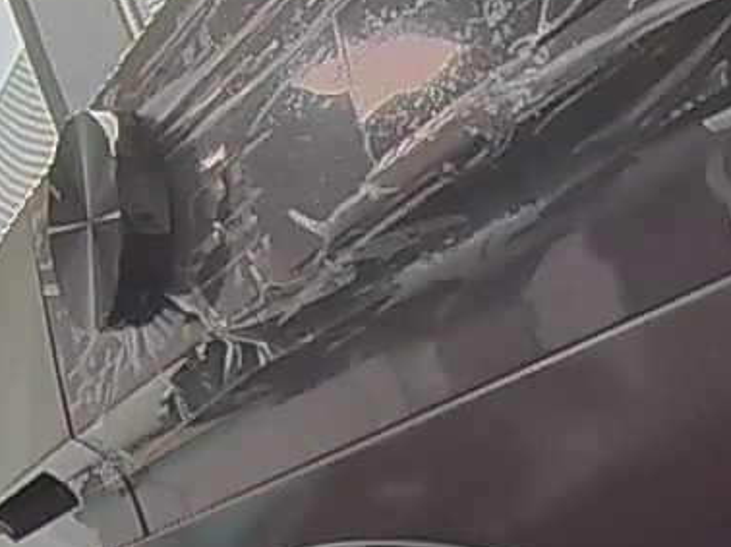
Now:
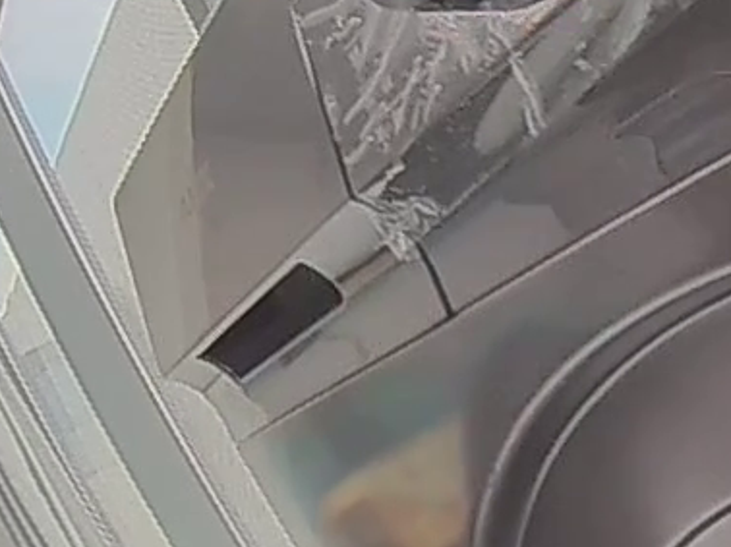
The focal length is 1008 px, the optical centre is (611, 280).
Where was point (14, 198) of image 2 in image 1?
out of view
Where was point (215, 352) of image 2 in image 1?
out of view
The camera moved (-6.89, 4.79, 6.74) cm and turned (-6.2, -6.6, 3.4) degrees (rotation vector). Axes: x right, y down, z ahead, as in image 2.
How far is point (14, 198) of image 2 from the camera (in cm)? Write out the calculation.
In image 1: out of view, so can't triangulate
Depth ≈ 247.5 cm
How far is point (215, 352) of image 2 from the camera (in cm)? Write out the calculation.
In image 1: out of view, so can't triangulate
Depth ≈ 37.1 cm
